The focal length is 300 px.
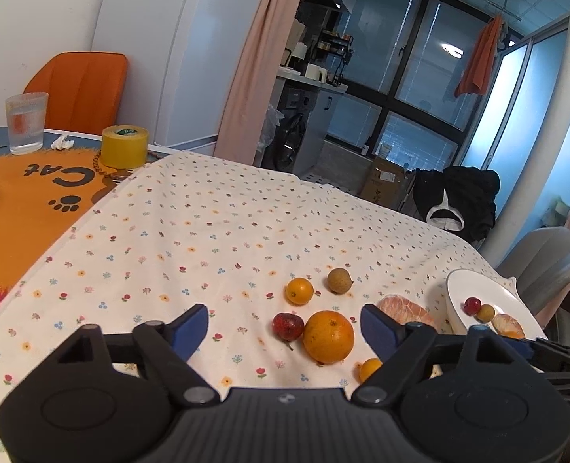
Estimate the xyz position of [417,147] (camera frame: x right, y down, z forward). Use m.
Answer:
(1.284, -0.822, 2.580)

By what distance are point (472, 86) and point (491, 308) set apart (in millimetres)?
2028

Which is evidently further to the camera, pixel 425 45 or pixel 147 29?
pixel 425 45

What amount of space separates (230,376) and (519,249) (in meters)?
1.40

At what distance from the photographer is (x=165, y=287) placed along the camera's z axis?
0.731 ft

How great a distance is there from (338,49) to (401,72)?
63.0 cm

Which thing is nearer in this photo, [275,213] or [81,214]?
[81,214]

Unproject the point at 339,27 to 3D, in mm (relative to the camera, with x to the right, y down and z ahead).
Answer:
(544, -2052, 2409)

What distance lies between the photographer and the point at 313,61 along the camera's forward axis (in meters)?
2.51

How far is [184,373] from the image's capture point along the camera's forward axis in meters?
0.07

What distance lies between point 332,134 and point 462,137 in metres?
1.29

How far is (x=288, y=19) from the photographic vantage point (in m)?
1.04

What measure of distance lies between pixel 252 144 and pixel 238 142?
0.09 m

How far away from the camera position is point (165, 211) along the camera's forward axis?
32.3cm

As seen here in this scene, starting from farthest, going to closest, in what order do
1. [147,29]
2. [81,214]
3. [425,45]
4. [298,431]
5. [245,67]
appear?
1. [425,45]
2. [245,67]
3. [147,29]
4. [81,214]
5. [298,431]

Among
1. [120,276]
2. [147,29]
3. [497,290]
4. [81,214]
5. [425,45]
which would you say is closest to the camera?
[120,276]

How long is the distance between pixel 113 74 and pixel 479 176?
1549mm

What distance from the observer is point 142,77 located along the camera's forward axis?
0.81m

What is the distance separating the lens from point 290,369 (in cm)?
20.8

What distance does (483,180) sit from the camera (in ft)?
3.74

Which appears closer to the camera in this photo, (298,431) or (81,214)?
(298,431)

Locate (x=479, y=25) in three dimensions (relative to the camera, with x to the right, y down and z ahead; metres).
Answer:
(1.828, -1.972, 1.792)

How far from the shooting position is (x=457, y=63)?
6.778 ft
